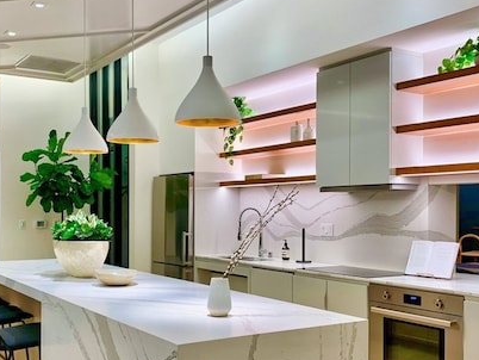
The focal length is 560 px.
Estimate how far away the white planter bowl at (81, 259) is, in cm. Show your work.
Edges: (53, 250), (108, 250)
Actual size ≈ 38.6 cm
Apparent size = 108 - 53 = 55 px
Depth = focal length × actual size / apparent size = 560 × 38.6 / 55 = 393.0 cm
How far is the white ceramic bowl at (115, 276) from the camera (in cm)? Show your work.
Edges: (96, 277), (135, 277)
Actual size ≈ 24.8 cm
Apparent size = 135 - 96 = 39 px
Depth = focal length × actual size / apparent size = 560 × 24.8 / 39 = 356.1 cm
